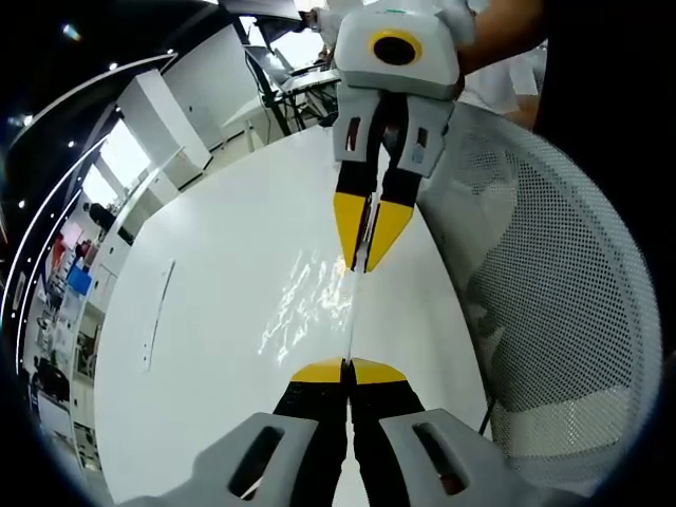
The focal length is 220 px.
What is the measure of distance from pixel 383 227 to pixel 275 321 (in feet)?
0.692

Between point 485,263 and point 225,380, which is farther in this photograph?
point 225,380

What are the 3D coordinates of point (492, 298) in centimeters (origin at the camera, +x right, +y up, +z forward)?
(16.6, -5.0, 20.6)

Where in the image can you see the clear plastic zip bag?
(352, 317)

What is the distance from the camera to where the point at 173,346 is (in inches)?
12.08

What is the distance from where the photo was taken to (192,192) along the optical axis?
724 millimetres

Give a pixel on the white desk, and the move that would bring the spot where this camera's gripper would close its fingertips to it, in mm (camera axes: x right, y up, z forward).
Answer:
[210,317], offset (-223, -58, 197)

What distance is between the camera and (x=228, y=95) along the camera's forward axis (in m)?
3.032

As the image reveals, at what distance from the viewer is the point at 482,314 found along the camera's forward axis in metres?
0.216

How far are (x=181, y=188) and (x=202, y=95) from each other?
1926 mm

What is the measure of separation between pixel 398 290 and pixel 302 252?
0.159 m

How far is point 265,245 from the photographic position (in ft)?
1.245

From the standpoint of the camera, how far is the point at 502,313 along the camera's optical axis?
190mm

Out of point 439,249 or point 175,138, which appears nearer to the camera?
point 439,249

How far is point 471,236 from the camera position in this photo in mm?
238

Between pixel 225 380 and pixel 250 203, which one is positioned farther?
pixel 250 203

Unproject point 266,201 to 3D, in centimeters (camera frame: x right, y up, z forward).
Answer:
(-17.0, 11.5, 46.7)

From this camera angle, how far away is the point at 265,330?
280 millimetres

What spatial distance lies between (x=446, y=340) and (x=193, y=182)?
13.449ft
